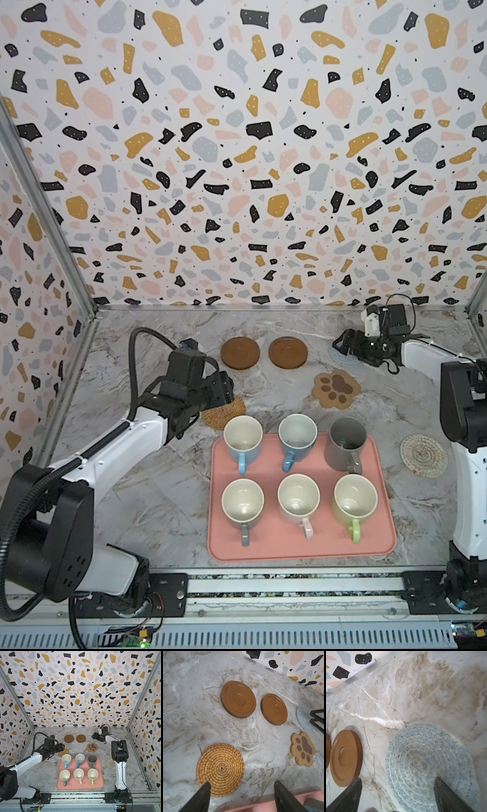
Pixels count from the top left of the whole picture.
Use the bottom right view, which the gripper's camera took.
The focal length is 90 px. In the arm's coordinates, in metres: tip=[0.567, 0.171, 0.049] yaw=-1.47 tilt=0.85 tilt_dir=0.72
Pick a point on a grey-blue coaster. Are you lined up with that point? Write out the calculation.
Grey-blue coaster: pixel (424, 762)
Spot straight below the gripper: (408, 777)
Offset right in the image ≈ 0.022 m
Offset up in the image ≈ 0.018 m
Image right, in the arm's axes = (cos(yaw), sin(yaw)) = (cos(-1.47), sin(-1.47)) = (0.101, -0.995)
Image up, in the arm's axes = (-sin(yaw), cos(yaw)) = (0.995, 0.101)
Move = offset right × image right + offset up × image up = 0.022 × (0.101, -0.995) + 0.018 × (0.995, 0.101) = (0.020, -0.020) m
Goal = tip + move = (0.567, 0.171) + (0.020, -0.020) = (0.587, 0.151) m
Distance to move = √(0.020² + (-0.020)²) = 0.028 m
Lined up (within 0.02 m)? 0.028 ≥ 0.02, so no
